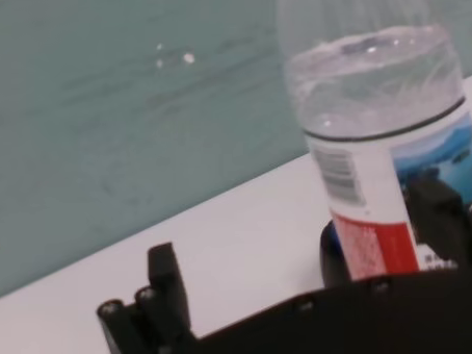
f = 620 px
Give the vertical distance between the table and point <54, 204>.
2.1 inches
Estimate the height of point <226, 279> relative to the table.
0.0 inches
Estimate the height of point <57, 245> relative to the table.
0.7 inches
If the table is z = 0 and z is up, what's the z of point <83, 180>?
2.4 inches
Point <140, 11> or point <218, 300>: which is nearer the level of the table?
point <218, 300>
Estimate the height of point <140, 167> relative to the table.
2.0 inches
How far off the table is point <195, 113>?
3.0 inches
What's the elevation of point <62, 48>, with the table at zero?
6.6 inches
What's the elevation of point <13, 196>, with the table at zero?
2.8 inches
